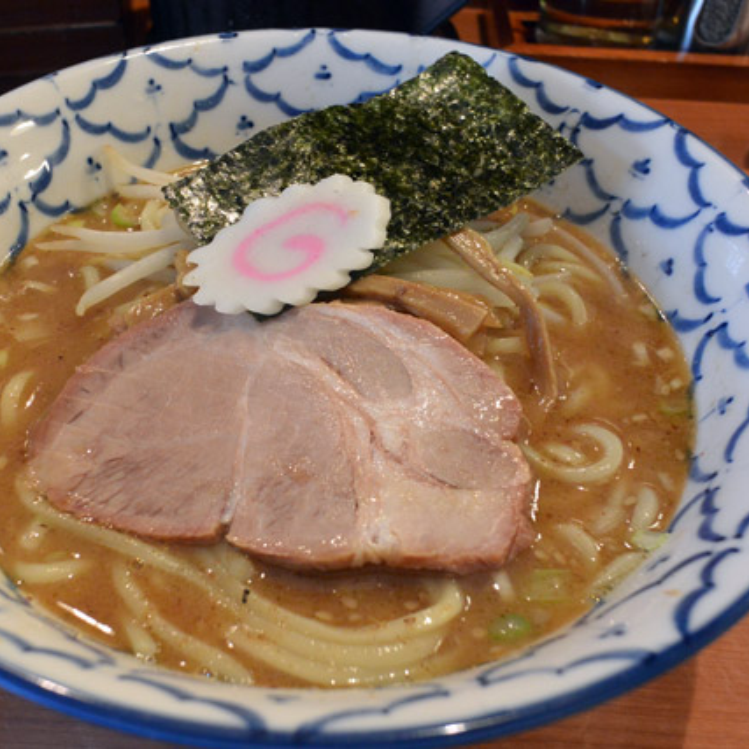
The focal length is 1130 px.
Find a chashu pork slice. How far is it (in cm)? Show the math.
Pixel: (295, 439)
Endpoints: (42, 418), (523, 460)
Size in pixels = √((523 − 42)² + (460 − 418)²) = 483 px
Physical size ≈ 10.1 cm
Distance = focal length × physical size / size in pixels = 1130 × 10.1 / 483 = 23.6 cm
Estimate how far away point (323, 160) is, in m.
0.276
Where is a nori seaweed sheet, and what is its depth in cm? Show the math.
Pixel: (392, 151)
Endpoints: (164, 190), (567, 141)
Size in pixels = √((567 − 164)² + (190 − 141)²) = 406 px
Physical size ≈ 10.0 cm
Distance = focal length × physical size / size in pixels = 1130 × 10.0 / 406 = 27.8 cm
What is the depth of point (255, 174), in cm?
27.8
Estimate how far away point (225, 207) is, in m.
0.274
